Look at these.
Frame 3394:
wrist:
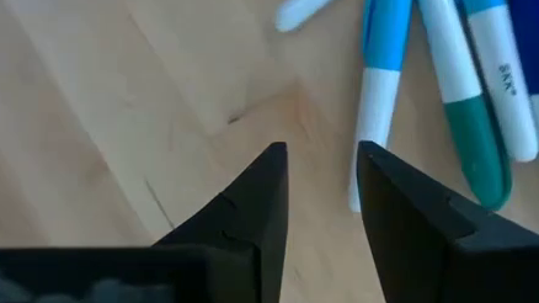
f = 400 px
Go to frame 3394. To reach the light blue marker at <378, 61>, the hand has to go right.
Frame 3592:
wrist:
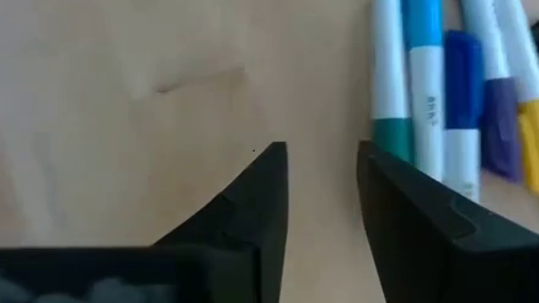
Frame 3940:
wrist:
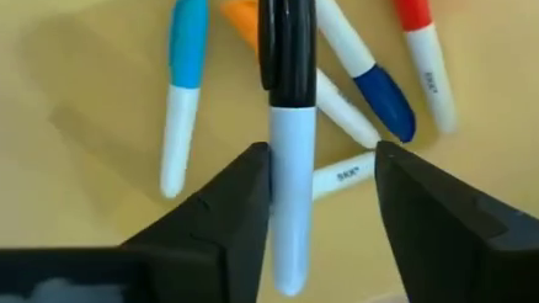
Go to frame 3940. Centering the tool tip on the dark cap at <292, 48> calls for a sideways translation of 1.0cm left.
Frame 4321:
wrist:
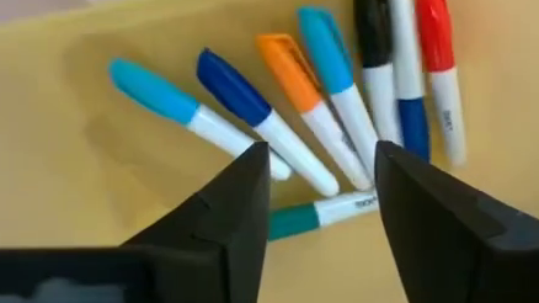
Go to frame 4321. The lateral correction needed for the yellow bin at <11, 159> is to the left.
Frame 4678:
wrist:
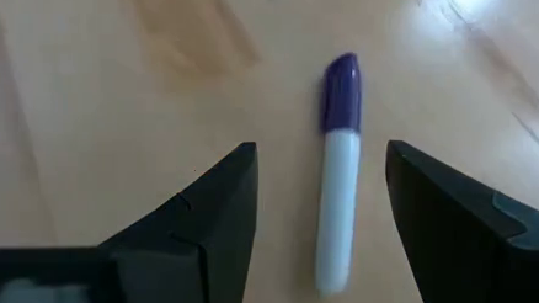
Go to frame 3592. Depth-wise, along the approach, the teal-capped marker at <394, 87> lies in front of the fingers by 4.0cm.
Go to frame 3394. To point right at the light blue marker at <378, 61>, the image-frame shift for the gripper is up.
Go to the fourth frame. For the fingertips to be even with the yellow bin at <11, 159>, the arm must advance 6.0cm.
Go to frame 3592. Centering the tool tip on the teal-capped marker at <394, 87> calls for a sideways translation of 2.6cm right.
